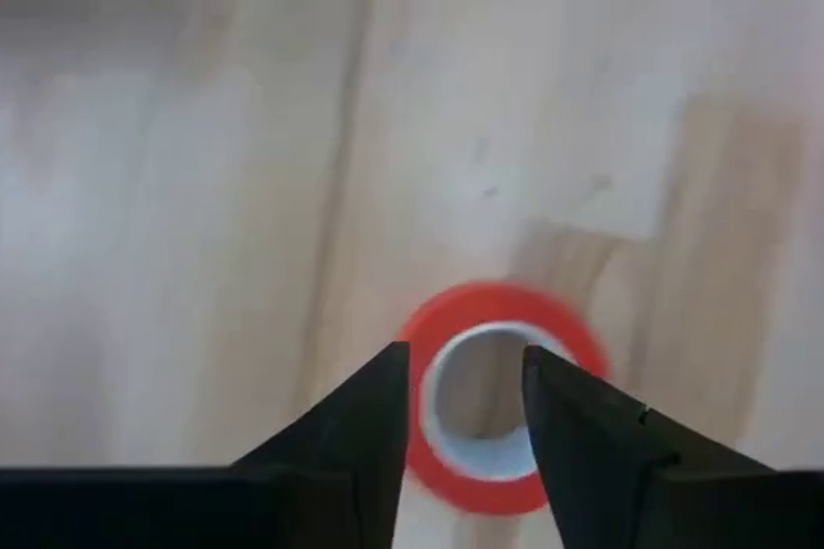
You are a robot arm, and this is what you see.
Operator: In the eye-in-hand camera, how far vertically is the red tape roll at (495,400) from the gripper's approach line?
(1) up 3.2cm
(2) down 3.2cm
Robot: (2)
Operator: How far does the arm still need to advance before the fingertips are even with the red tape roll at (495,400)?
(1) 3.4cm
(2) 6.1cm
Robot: (1)
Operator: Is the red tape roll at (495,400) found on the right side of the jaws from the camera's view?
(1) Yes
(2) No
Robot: (1)
